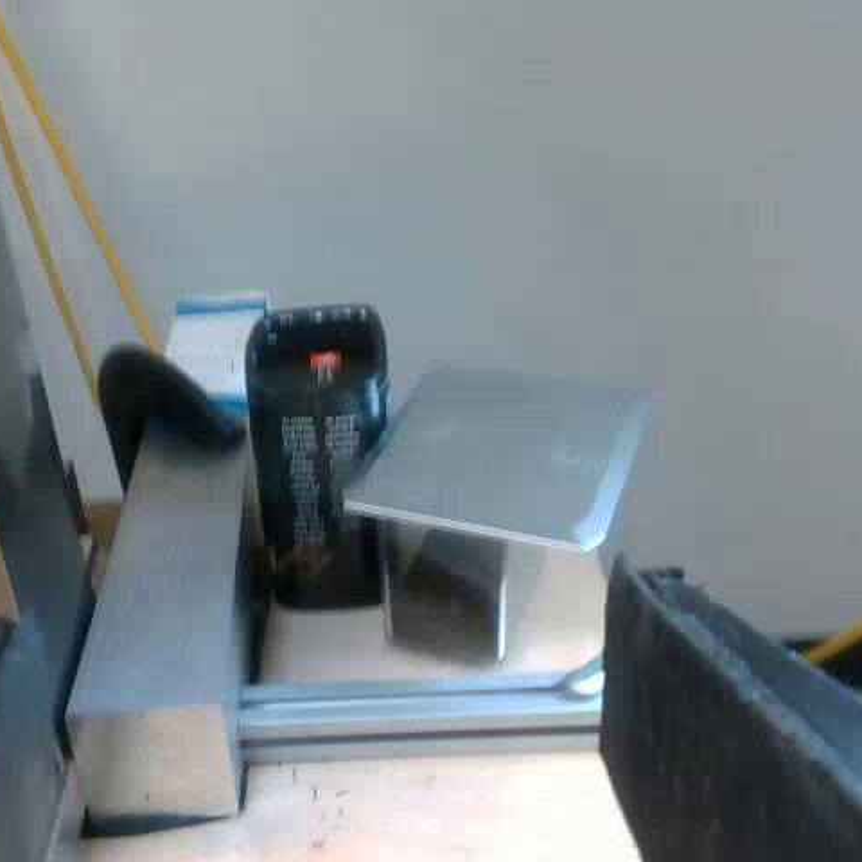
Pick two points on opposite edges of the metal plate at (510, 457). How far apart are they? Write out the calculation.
Physical size: about 14.0 cm
Edges: (385, 435), (626, 474)
Apparent size = sqrt((626 - 385)^2 + (474 - 435)^2) = 244 px
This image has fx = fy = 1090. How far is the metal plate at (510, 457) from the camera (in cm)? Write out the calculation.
Depth = focal length * physical size / apparent size = 1090 * 14.0 / 244 = 62.5 cm
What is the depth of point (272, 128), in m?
1.053
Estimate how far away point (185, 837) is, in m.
0.569
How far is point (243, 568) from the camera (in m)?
0.642
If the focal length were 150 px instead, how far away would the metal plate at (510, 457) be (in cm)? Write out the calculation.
Depth = focal length * physical size / apparent size = 150 * 14.0 / 244 = 8.6 cm
